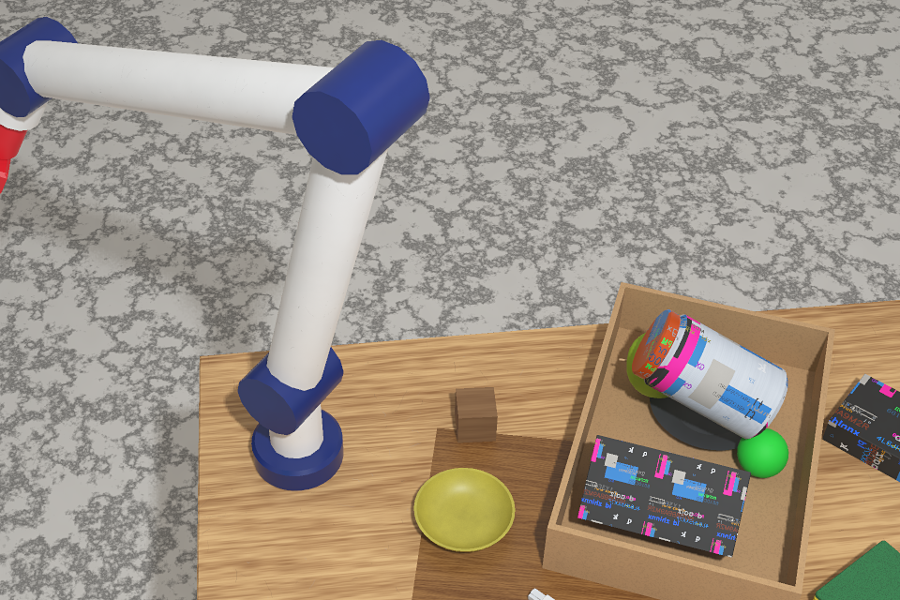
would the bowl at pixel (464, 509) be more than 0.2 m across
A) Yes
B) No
B
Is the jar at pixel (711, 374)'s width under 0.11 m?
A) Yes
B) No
A
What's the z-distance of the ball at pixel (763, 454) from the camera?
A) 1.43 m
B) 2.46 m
A
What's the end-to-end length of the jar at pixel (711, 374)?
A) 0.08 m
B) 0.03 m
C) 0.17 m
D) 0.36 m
C
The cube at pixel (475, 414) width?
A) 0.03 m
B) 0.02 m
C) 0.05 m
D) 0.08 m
C
